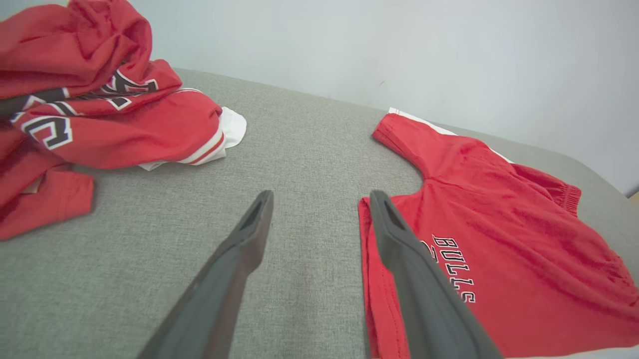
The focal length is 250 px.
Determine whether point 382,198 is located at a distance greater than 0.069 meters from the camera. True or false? true
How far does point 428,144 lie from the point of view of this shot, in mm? 318 millimeters
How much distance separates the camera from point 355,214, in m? 0.220 meters
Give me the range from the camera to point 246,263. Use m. 0.077 meters
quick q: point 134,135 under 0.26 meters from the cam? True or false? true
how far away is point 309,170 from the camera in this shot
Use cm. 24.8 centimeters
